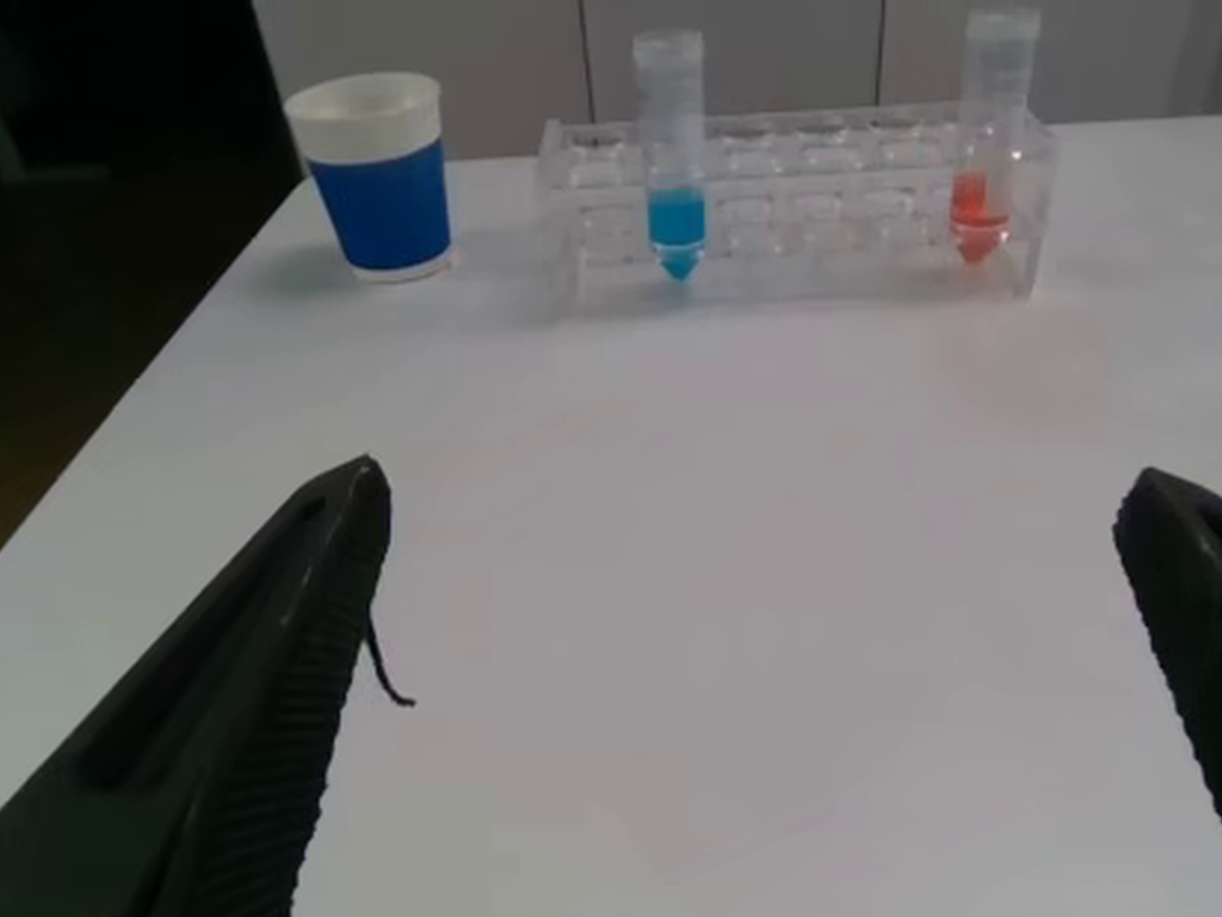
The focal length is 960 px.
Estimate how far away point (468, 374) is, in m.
0.442
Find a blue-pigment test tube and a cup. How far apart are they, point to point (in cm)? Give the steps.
Blue-pigment test tube: at (670, 54), depth ≈ 41.6 cm
Cup: at (368, 128), depth ≈ 46.1 cm
Offset across the image ≈ 14.6 cm
Depth offset = 46.1 - 41.6 = 4.5 cm
Straight-line distance = √(offset across the image² + depth offset²) = √(14.6² + 4.5²) = 15.3 cm
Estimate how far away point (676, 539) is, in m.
0.345
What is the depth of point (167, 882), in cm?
6.8
